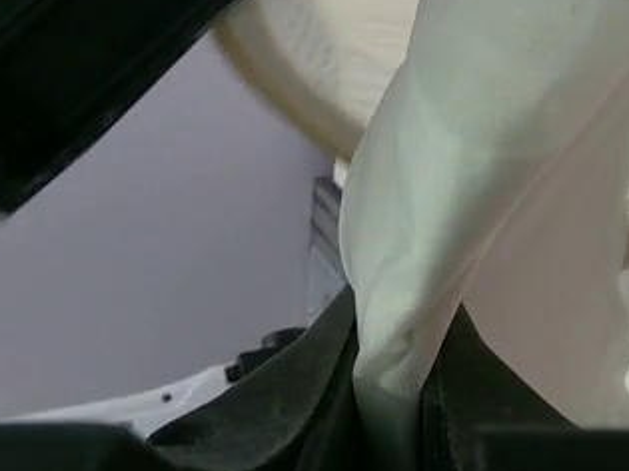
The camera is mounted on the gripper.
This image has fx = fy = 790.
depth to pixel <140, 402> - 47.8 cm.
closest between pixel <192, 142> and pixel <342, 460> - Pixel <342, 460>.
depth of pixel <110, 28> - 16.5 cm.
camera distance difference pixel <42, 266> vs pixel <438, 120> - 62.4 cm.
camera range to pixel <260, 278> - 81.1 cm.
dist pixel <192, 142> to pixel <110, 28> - 57.3 cm.
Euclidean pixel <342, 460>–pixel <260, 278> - 74.5 cm.
